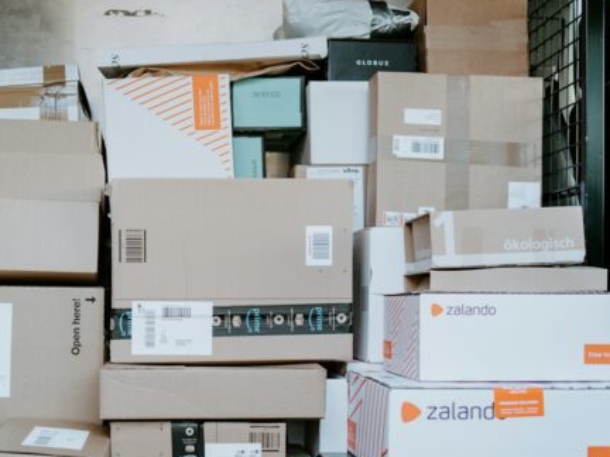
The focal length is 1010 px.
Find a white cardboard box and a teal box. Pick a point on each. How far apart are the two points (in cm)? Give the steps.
White cardboard box: at (168, 126), depth ≈ 201.8 cm
Teal box: at (268, 105), depth ≈ 206.4 cm
Difference in the image plane ≈ 20.9 cm
Depth difference = 206.4 − 201.8 = 4.6 cm
Total distance = √(difference in the image plane² + depth difference²) = √(20.9² + 4.6²) = 21.4 cm
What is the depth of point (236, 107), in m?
2.069
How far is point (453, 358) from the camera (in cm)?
164.1
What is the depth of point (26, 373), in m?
1.828
